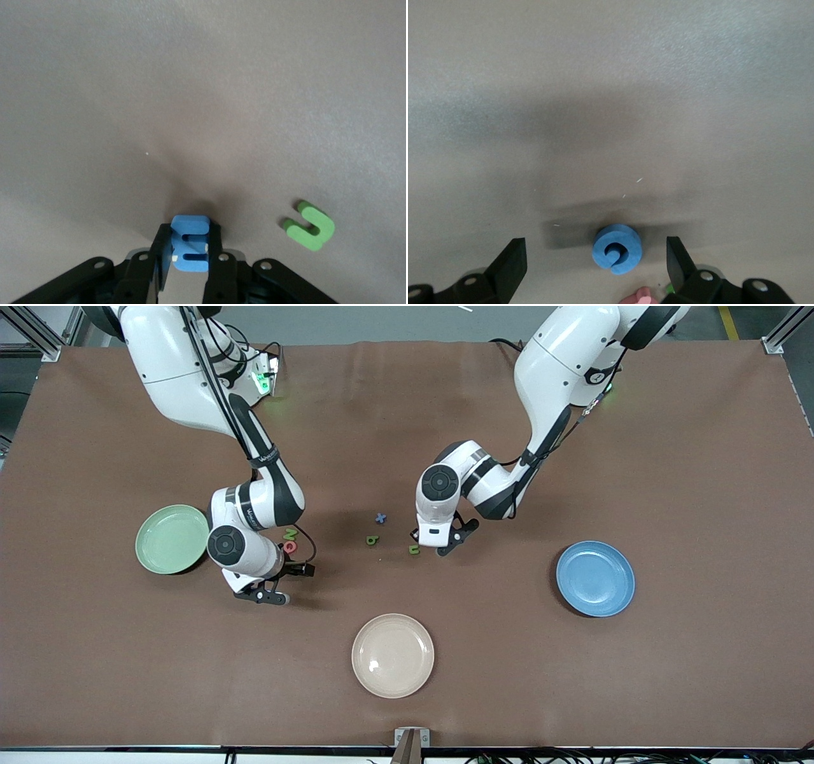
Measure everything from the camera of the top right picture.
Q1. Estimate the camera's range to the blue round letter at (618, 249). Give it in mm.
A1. 156 millimetres

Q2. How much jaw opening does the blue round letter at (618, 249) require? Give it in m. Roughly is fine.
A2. 0.03 metres

